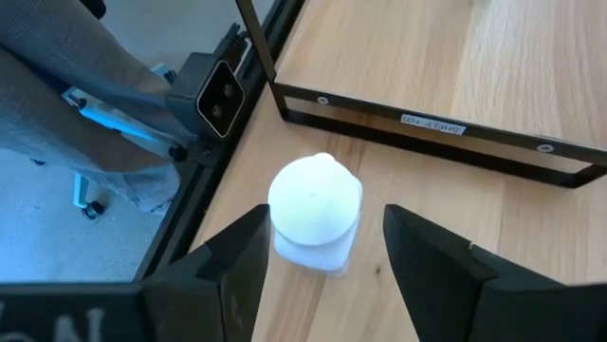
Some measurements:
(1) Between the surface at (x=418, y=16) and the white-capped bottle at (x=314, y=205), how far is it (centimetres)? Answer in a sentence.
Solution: Measured in 3D, the distance from the white-capped bottle at (x=314, y=205) to the surface at (x=418, y=16) is 16.1 centimetres.
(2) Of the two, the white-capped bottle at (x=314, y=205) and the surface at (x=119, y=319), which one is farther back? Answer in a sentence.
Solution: Seen from the camera, of the white-capped bottle at (x=314, y=205) and the surface at (x=119, y=319) the further one is the white-capped bottle at (x=314, y=205).
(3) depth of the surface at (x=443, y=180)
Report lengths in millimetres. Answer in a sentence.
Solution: The surface at (x=443, y=180) appears at a camera distance of 206 millimetres.
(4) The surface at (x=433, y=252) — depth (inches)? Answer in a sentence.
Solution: The camera sees the surface at (x=433, y=252) at a depth of 2.9 inches.
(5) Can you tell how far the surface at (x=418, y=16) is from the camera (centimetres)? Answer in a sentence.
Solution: From where the picture was taken, the surface at (x=418, y=16) is about 20.6 centimetres away.
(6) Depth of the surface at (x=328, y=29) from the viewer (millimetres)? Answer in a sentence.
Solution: Relative to the camera, the surface at (x=328, y=29) sits at a depth of 214 millimetres.
